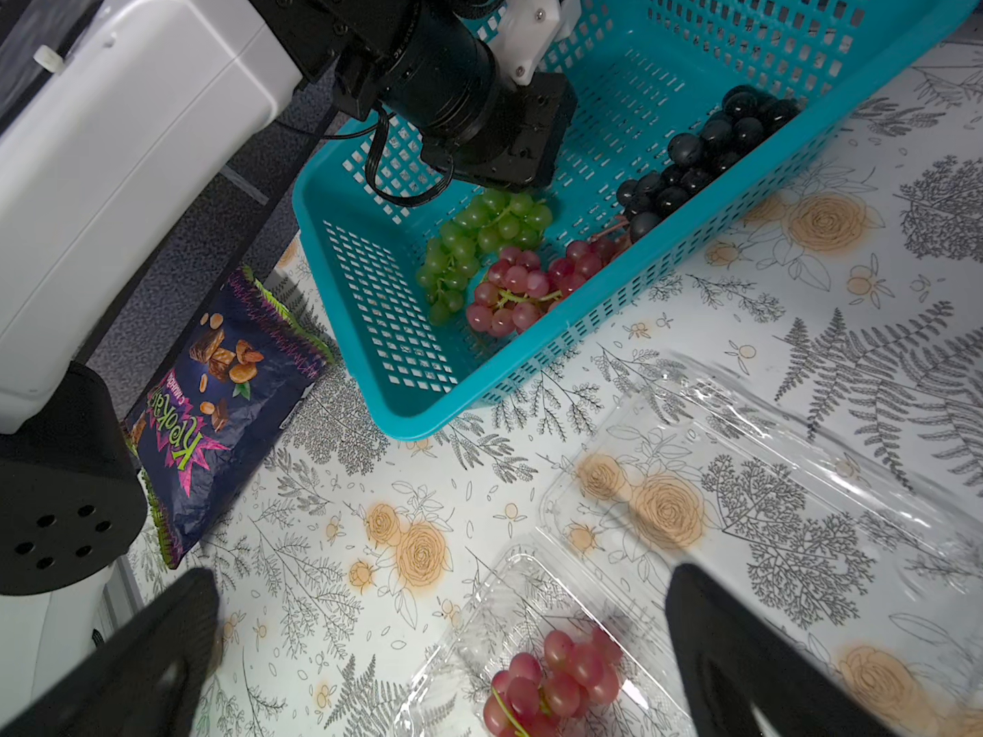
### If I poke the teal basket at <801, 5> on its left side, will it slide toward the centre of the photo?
no

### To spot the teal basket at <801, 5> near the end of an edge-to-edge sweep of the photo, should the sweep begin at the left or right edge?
left

